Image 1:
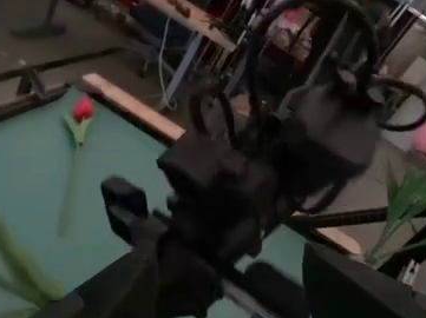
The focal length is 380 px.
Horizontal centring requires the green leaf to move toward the right.
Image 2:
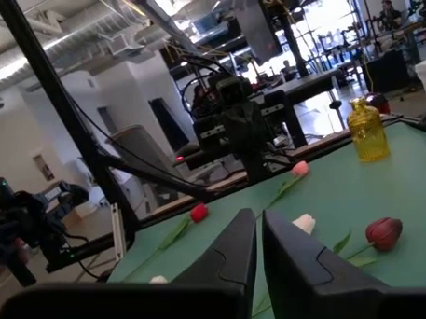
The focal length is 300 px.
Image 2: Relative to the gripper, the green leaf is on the right.
